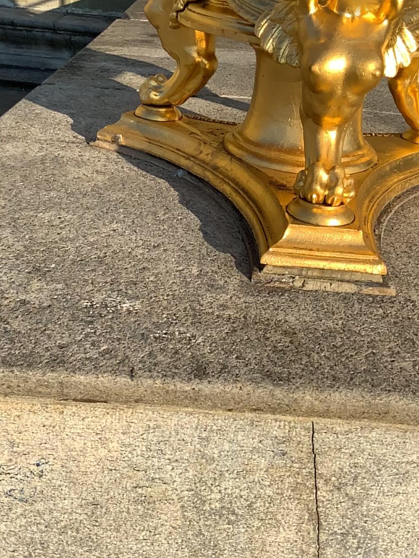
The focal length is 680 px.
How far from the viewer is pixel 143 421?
1.00m

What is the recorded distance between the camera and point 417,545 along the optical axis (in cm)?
110

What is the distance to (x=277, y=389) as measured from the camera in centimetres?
80

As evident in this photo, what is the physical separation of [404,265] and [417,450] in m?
0.30

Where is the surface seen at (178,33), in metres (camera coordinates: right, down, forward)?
(-0.06, -0.52, 1.43)

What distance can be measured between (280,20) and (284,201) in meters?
0.28

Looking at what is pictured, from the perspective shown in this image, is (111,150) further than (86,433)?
Yes

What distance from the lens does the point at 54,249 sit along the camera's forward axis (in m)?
1.07

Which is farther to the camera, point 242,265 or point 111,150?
point 111,150

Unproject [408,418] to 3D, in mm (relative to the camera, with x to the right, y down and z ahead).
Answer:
(254, 178, 859)

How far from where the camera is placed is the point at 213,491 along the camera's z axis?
1055 mm

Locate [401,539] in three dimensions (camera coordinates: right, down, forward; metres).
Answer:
(0.31, 0.42, 1.09)

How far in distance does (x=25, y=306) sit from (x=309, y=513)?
549mm

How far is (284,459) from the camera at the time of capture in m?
1.02

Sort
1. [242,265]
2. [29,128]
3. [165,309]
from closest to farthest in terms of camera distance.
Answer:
1. [165,309]
2. [242,265]
3. [29,128]

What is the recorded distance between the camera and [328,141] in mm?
1068

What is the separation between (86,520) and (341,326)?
1.71 feet

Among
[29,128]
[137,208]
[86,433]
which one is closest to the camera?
[86,433]

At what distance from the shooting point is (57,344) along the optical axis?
85cm

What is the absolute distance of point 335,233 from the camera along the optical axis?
3.38 ft

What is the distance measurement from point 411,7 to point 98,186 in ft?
2.11

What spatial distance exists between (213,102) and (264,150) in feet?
2.38
